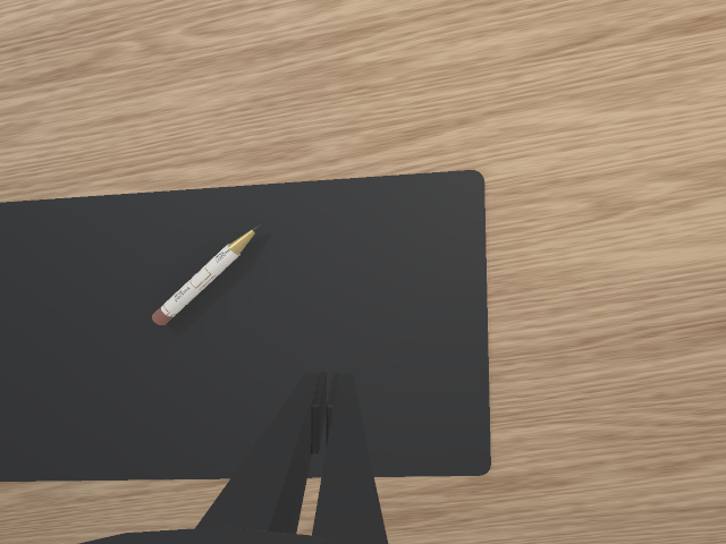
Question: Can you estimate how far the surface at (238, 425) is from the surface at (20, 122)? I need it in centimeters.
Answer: 34.9 cm.

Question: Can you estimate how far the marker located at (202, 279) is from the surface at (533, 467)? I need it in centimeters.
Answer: 35.2 cm.

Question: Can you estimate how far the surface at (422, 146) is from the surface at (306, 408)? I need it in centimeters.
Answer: 25.8 cm.

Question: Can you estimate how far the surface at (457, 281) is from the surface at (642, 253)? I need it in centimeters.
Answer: 16.0 cm.

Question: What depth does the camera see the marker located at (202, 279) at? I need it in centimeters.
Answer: 30.2 cm.

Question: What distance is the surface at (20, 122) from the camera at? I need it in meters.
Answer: 0.316 m.

